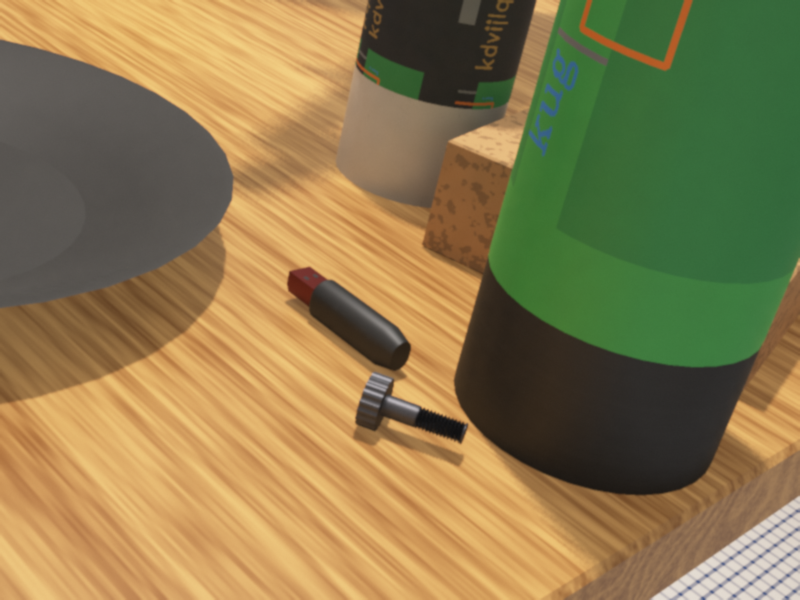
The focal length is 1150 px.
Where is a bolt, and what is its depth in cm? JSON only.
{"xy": [402, 411], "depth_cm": 29.1}
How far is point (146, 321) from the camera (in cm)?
31.9
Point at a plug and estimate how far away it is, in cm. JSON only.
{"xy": [350, 318], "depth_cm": 32.4}
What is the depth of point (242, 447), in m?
0.28
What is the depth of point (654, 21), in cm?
24.5
